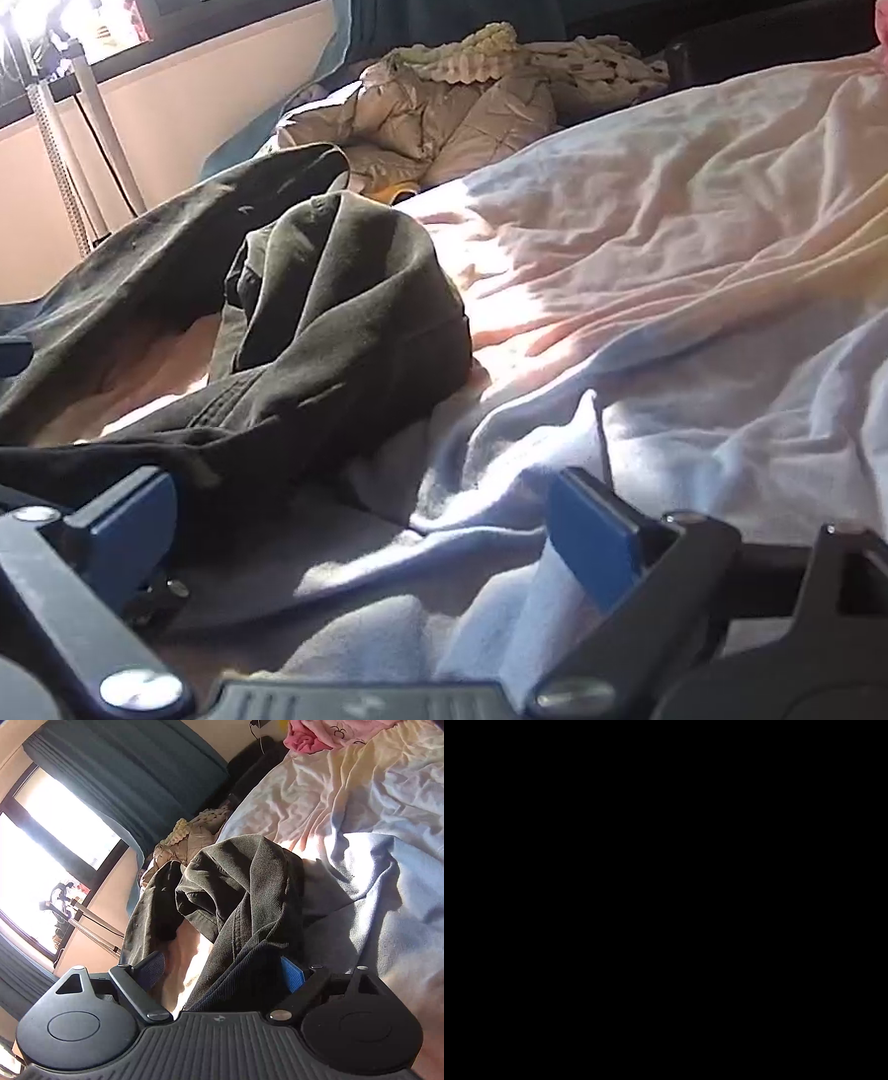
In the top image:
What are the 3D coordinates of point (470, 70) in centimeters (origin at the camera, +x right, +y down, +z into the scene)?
(5.4, -49.7, 120.6)

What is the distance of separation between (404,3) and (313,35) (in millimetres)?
232

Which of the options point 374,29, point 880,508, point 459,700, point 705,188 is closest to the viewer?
point 459,700

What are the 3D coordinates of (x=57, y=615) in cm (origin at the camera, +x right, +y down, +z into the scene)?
(-3.9, 2.8, 6.7)

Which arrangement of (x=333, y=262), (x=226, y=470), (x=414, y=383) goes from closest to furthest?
1. (x=226, y=470)
2. (x=414, y=383)
3. (x=333, y=262)

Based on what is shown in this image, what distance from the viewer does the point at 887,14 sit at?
56.1 cm

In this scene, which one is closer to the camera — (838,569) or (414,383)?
(838,569)

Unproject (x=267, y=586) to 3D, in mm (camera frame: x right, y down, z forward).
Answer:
(-66, 88, 269)

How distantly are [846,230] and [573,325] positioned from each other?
185mm

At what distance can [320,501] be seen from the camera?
0.323 meters

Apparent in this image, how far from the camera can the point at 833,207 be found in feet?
1.458

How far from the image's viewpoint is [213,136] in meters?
1.630

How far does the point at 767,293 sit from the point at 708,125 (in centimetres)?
28.1

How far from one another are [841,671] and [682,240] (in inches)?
17.62

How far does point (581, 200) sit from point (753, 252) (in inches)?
6.00

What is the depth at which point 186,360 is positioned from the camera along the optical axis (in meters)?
0.481

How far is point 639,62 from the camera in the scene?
1368 mm

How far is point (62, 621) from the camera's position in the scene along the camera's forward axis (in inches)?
2.59

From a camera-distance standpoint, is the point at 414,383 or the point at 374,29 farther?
the point at 374,29

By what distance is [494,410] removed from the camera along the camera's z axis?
0.322 m

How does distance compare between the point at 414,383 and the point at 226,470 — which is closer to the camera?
the point at 226,470

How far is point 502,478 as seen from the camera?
0.276 m

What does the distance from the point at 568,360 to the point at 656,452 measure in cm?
9.5
